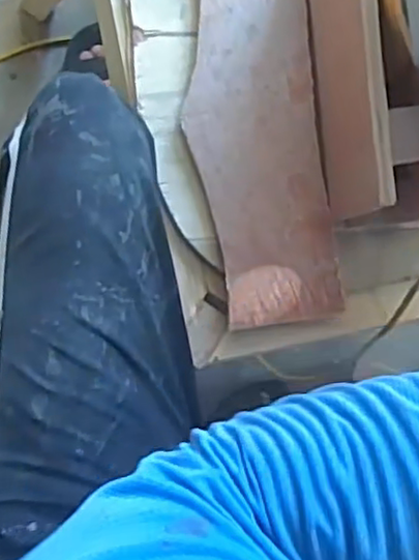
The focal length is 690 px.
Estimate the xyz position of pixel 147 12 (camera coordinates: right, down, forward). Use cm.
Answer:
(-5.4, -22.9, 59.8)

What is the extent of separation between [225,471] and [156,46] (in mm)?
447

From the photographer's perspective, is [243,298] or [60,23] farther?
[60,23]

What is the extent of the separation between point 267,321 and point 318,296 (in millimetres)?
49

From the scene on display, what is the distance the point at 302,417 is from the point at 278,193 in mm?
361

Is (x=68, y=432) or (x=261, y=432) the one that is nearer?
(x=261, y=432)

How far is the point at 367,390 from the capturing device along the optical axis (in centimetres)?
25.5

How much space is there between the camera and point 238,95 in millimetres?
588

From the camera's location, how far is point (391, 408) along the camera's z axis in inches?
9.61

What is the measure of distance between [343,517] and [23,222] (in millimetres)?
299

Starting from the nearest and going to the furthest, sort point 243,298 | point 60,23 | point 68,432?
point 68,432 → point 243,298 → point 60,23

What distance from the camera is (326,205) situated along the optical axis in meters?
0.601

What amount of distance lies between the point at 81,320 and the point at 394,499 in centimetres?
25.5

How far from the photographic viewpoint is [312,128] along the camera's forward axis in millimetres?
606

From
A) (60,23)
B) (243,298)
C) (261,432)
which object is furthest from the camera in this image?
(60,23)

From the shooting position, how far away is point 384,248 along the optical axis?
1.992ft

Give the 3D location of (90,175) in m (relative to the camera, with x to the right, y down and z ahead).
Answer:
(-0.077, -0.068, 0.448)

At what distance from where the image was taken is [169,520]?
0.228 metres

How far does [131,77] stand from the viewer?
0.598 meters

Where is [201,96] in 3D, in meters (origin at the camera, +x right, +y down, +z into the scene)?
(-0.007, -0.153, 0.584)

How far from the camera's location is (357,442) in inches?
9.44

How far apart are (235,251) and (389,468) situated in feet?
1.202

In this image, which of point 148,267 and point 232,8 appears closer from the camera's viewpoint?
point 148,267
